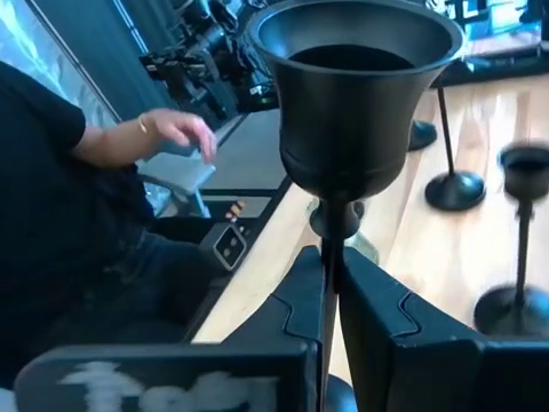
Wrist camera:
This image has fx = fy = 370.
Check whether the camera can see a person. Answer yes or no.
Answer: yes
